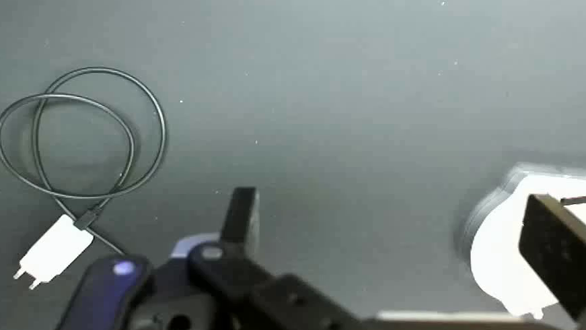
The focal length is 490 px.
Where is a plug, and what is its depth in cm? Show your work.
Location: (62, 244)
Opposite edges: (37, 241), (65, 269)
Size in pixels = sqrt((65 - 37)^2 + (269 - 241)^2) = 40 px
True size ≈ 3.9 cm
Depth = focal length * true size / size in pixels = 490 * 3.9 / 40 = 47.8 cm
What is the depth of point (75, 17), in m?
0.466
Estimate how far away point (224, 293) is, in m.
0.100
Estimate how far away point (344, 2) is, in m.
0.512
